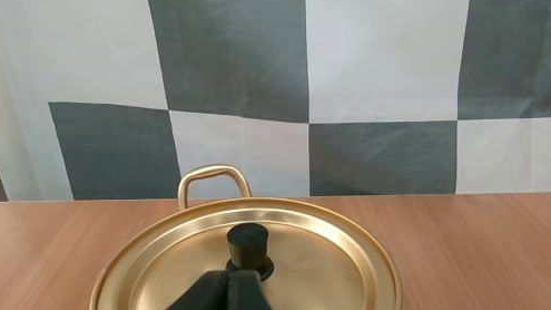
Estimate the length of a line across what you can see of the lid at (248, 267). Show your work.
Real size: about 16.6 cm
Edge pixels: (118, 253), (399, 285)
Size in the image = sqrt((399 - 118)^2 + (285 - 253)^2) = 283 px
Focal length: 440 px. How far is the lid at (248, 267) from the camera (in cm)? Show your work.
Depth = focal length * real size / size in the image = 440 * 16.6 / 283 = 25.8 cm
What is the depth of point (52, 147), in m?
0.544
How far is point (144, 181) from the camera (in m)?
0.540
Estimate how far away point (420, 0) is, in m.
0.416
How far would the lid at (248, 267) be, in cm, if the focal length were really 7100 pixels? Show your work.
Depth = focal length * real size / size in the image = 7100 * 16.6 / 283 = 416.5 cm
